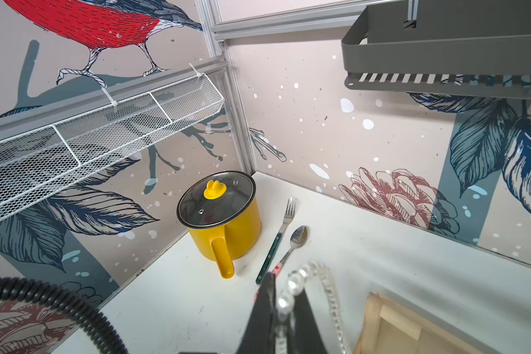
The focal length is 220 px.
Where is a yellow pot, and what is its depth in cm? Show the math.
Position in the image: (218, 210)
Endpoints: (203, 179), (249, 250)
Apparent size = sqrt((249 - 203)^2 + (250 - 179)^2) = 85 px
Actual size ≈ 18.8 cm
Depth = focal length * actual size / apparent size = 220 * 18.8 / 85 = 48.7 cm
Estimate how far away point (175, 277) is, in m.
0.489
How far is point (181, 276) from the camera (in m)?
0.487
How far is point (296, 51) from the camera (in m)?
0.517
